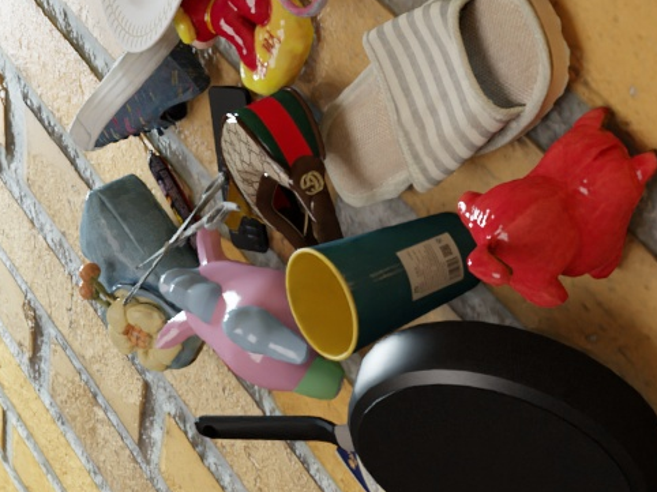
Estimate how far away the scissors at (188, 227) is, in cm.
102.6
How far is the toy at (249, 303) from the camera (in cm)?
99.7
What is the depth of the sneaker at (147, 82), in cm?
115.4
